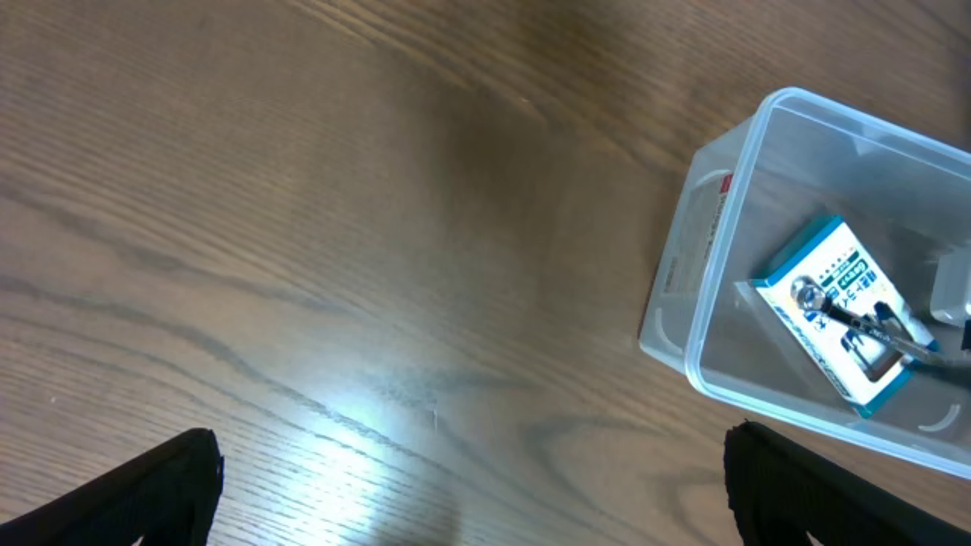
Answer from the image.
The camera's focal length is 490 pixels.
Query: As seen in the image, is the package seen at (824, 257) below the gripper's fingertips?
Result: No
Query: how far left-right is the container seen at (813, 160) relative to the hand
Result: Right 233 millimetres
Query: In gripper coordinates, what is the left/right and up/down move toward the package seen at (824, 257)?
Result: Right 240 millimetres, down 71 millimetres
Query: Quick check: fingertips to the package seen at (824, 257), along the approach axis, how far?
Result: About 250 millimetres
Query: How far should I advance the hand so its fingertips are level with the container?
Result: About 281 millimetres
